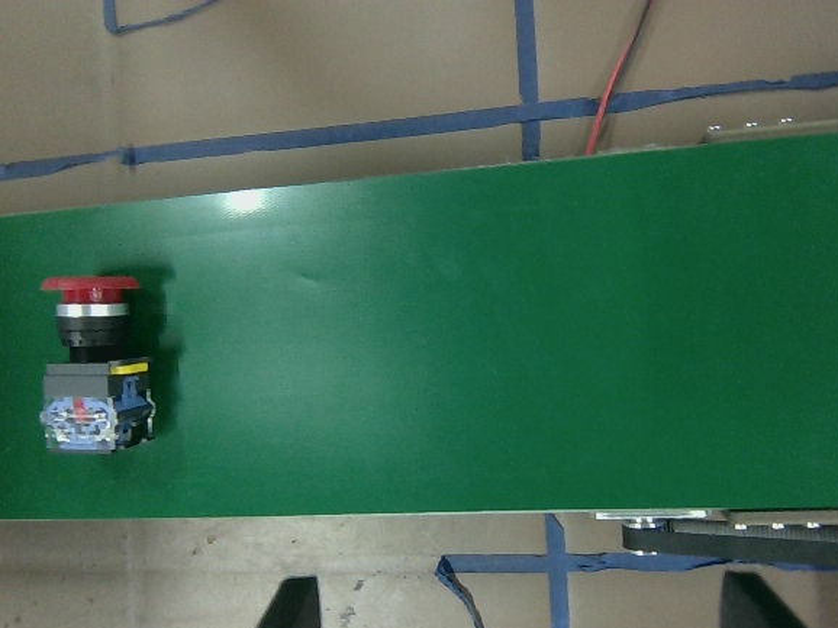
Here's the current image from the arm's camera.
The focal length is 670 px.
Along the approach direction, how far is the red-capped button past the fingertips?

about 14.9 cm

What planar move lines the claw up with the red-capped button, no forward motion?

18.8 cm left, 7.0 cm up

